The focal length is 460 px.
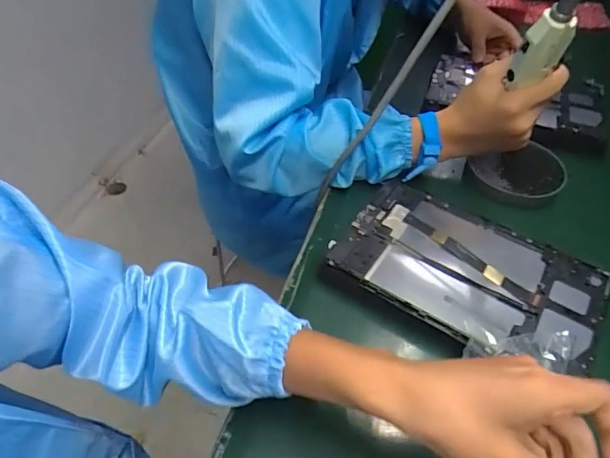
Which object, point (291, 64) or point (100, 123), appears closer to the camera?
point (291, 64)

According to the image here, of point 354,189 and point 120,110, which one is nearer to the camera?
point 354,189

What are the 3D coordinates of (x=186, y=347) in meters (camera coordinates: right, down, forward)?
(-0.083, 0.083, 0.321)

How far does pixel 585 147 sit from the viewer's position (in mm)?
564

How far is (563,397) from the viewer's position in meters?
0.248

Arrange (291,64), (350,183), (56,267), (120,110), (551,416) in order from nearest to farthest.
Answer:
(551,416) < (56,267) < (291,64) < (350,183) < (120,110)

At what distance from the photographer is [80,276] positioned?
0.307m

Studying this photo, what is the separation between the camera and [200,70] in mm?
675

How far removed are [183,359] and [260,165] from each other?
0.894 ft

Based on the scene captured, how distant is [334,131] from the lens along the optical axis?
528 millimetres

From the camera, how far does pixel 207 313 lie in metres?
0.319

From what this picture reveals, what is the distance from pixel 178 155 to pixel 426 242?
140.6 centimetres

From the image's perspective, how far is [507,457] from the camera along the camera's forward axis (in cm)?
25.4

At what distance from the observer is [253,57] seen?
19.50 inches

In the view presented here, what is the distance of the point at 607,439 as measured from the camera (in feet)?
0.833

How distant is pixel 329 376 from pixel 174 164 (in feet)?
5.094

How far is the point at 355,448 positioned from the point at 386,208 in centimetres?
24.2

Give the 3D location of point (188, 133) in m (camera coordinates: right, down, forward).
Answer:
(-0.192, -0.157, 0.761)

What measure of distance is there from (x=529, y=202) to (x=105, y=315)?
0.462m

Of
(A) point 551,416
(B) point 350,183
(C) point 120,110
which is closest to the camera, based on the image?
(A) point 551,416

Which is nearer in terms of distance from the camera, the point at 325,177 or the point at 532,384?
the point at 532,384

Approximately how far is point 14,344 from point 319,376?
18.5cm

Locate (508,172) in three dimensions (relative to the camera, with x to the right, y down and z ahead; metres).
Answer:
(0.252, -0.069, 0.563)
